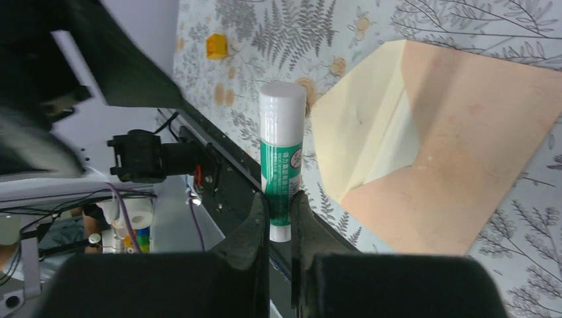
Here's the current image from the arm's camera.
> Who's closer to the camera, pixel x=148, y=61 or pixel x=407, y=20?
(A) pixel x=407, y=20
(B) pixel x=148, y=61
B
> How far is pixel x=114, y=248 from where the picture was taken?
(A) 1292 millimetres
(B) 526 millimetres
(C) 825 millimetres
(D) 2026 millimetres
A
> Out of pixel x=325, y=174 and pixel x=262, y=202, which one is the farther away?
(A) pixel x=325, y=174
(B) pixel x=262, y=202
A
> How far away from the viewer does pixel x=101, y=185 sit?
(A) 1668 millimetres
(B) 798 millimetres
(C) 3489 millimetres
B
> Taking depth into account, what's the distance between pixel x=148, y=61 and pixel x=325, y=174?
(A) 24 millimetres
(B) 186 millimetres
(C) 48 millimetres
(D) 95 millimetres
B
